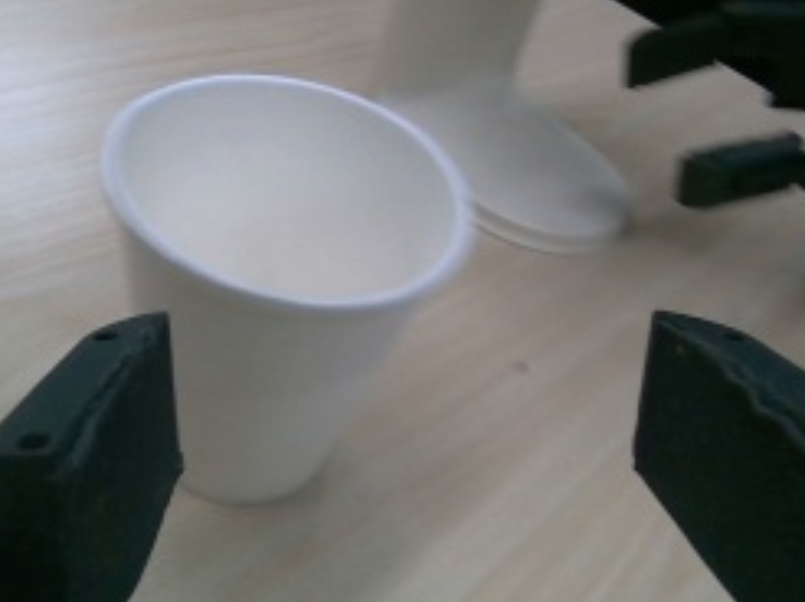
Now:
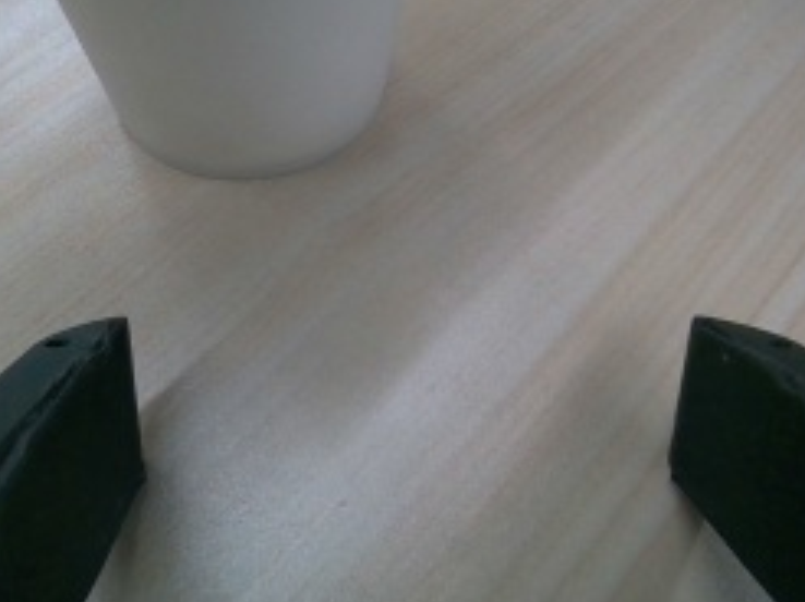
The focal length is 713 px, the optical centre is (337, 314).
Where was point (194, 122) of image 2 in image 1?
[205, 468]
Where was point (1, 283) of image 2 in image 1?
hidden
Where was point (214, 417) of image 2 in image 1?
out of view
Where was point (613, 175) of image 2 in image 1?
[459, 543]
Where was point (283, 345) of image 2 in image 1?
out of view
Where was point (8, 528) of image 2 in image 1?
on the gripper
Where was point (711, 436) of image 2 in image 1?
on the gripper
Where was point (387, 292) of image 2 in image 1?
out of view
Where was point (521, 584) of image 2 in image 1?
out of view
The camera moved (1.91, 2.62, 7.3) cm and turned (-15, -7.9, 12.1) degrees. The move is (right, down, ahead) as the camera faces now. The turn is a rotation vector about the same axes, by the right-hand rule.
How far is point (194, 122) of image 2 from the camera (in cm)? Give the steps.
Same point in image 1: (205, 468)
Lens distortion: small
With the camera's turn undone = (205, 468) rotated by (15, 7.9, -12.1) degrees = (321, 292)
Disparity in y = 292 - 122 = 170 px
Pixels from centre = 292 - 314 = -22 px
Depth = (focal length × move down - pixels from centre × move ahead) / disparity = (713 × 2.62 - (-22) × 7.3) / 170 = (1868.06 - (-160.6)) / 170 = 2028.66 / 170 = 11.9 cm
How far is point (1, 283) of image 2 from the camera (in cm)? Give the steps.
Same point in image 1: hidden, so can't triangulate
Depth ≈ 11.9 cm
